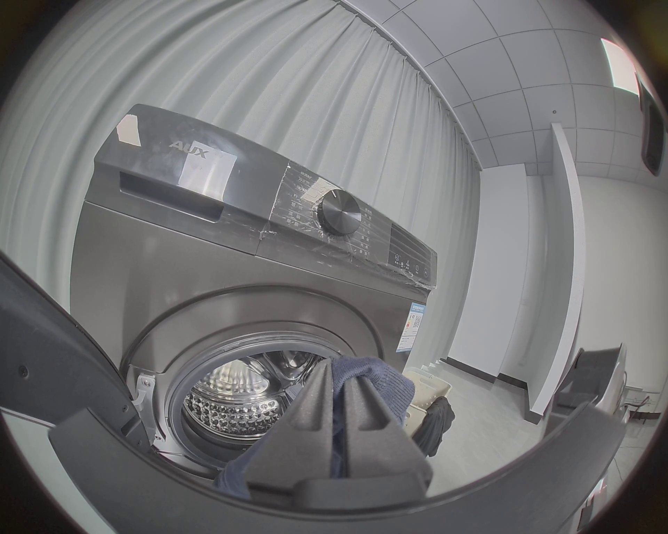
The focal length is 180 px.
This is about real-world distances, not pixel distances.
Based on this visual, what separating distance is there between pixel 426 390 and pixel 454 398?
773 mm

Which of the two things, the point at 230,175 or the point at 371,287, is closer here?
the point at 230,175

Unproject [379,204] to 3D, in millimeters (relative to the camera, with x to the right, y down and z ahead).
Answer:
(262, -359, 997)

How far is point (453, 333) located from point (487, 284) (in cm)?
78.6

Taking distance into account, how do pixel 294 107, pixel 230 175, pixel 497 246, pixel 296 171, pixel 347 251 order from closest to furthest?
1. pixel 230 175
2. pixel 296 171
3. pixel 347 251
4. pixel 294 107
5. pixel 497 246

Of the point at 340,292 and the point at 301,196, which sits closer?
the point at 301,196

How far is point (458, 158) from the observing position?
65.85 inches

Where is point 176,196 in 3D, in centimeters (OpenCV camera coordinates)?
(-15.2, -6.8, 13.4)

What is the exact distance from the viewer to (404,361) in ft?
1.207

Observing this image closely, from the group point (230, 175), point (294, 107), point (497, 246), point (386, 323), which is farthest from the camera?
point (497, 246)

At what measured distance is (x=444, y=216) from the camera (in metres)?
1.481

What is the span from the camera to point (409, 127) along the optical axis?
1111mm

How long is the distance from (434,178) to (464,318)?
6.024 feet

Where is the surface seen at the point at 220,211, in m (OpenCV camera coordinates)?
(-0.112, -0.054, 0.157)

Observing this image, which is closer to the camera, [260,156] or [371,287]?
[260,156]

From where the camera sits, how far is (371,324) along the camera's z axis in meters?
0.293

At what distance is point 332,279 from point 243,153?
7.29 inches

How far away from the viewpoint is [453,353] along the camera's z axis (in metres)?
1.993

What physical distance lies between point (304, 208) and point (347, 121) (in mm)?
960

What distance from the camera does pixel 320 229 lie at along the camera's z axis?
212 mm

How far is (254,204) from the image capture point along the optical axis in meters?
0.169

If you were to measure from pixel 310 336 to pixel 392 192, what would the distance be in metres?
1.062

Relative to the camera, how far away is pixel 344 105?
0.800 m
